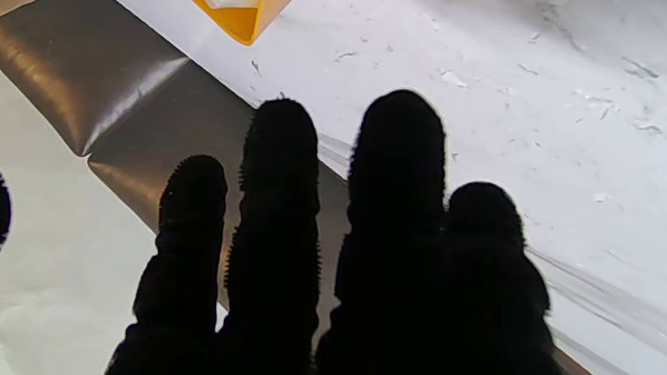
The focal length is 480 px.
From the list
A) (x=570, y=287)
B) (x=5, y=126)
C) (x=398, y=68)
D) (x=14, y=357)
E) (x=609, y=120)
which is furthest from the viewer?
(x=5, y=126)

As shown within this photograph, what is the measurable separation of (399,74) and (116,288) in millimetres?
364

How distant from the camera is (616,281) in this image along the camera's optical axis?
31.3cm

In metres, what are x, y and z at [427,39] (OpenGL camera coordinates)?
(0.044, 0.073, -0.246)

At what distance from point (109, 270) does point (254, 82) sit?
0.25 m

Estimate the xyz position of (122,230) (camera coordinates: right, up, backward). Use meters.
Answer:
(-0.230, -0.048, -0.489)

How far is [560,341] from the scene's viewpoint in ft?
1.52

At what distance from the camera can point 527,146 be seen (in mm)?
264

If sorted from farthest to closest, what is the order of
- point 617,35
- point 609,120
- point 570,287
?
point 570,287
point 609,120
point 617,35

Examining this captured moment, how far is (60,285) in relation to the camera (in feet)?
1.51

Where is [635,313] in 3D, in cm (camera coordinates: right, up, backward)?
(17.9, -7.6, -33.1)

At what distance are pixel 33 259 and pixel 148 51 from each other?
289 mm

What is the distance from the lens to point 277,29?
345mm

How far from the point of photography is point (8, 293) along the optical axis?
451 millimetres

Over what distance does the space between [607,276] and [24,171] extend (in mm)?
551

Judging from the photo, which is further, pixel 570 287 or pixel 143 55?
pixel 143 55

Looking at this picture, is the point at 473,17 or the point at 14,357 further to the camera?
the point at 14,357

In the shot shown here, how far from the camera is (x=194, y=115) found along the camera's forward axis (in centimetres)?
54.4

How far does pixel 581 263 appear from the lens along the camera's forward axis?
326mm

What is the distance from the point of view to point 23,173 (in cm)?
49.6

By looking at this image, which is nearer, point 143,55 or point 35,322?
point 35,322

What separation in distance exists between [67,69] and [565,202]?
21.78 inches

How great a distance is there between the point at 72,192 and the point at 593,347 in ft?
1.69
